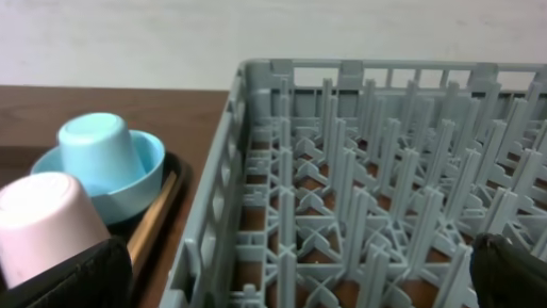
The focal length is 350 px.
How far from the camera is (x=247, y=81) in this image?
17.23 inches

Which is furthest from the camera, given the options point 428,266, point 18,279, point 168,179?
point 168,179

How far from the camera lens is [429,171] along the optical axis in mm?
350

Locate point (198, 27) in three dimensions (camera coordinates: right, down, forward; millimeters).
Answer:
(-119, -202, 549)

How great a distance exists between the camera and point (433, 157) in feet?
1.12

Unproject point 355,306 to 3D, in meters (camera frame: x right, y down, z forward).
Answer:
(0.062, 0.113, 0.257)

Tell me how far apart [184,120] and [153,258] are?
9.83 inches

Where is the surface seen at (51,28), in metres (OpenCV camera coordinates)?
(-0.358, -0.204, 0.567)

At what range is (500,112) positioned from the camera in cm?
43.4

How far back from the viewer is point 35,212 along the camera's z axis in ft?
0.77

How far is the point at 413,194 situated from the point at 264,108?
216 mm

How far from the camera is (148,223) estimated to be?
322 mm

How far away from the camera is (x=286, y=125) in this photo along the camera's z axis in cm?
42.0

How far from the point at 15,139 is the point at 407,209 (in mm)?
498

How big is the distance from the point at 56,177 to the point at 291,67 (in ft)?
0.93

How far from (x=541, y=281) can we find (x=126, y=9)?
609 mm

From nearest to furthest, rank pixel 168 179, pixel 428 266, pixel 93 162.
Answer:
pixel 428 266
pixel 93 162
pixel 168 179

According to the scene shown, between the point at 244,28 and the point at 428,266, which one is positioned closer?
the point at 428,266

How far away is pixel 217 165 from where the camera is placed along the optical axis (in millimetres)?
250

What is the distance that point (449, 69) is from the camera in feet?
1.37

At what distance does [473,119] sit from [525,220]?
12.4 centimetres

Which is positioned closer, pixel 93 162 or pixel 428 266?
pixel 428 266

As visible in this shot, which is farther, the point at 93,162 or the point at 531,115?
the point at 531,115
